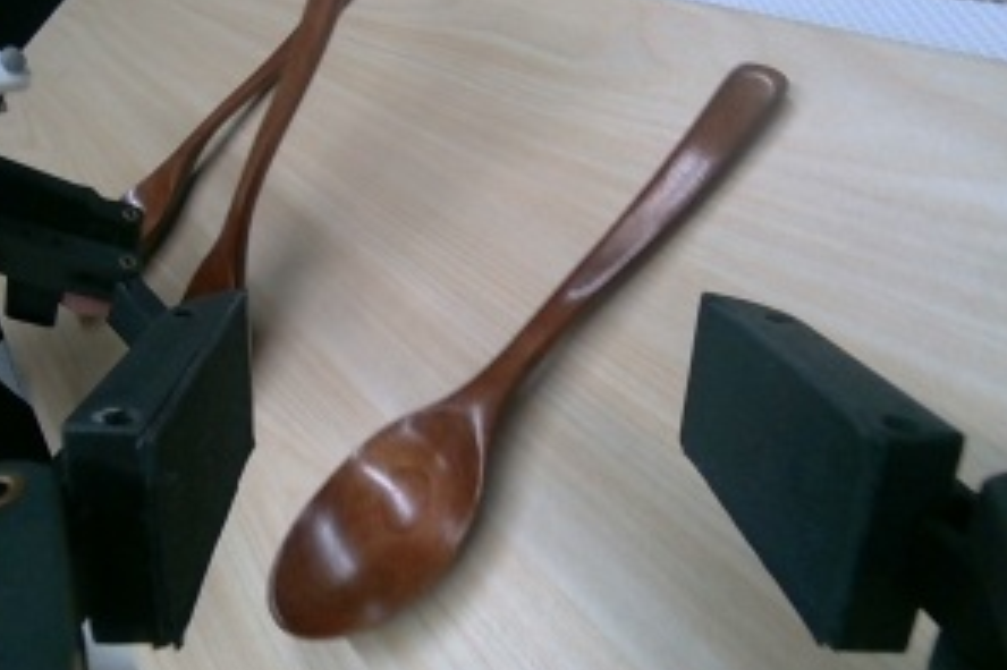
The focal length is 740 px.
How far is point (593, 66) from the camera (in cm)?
22.8
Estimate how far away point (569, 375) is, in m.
0.18
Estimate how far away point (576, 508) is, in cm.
16.8
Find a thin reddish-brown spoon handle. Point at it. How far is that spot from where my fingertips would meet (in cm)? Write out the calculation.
Where the fingertips would meet: pixel (455, 328), depth ≈ 11.2 cm
Thin reddish-brown spoon handle: pixel (746, 100), depth ≈ 18.4 cm
Forward = object depth - fingertip depth = 18.4 - 11.2 = 7.2 cm
Right of the fingertips ≈ 7.8 cm
Down from the fingertips ≈ -5.3 cm
Straight-line distance = √(forward² + right² + down²) = √(7.2² + 7.8² + (-5.3)²) = 11.9 cm
